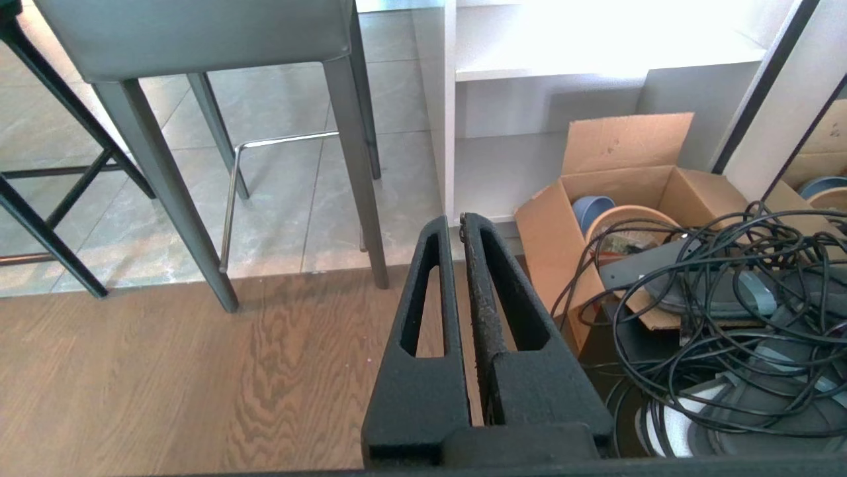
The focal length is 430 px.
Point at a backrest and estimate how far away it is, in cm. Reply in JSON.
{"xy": [128, 38], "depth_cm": 56.0}
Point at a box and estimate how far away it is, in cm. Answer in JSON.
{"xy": [622, 153], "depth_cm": 83.5}
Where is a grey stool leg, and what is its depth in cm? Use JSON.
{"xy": [122, 98], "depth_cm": 61.8}
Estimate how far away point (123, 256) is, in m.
1.08
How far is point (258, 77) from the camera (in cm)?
177.3
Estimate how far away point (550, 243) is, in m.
0.80
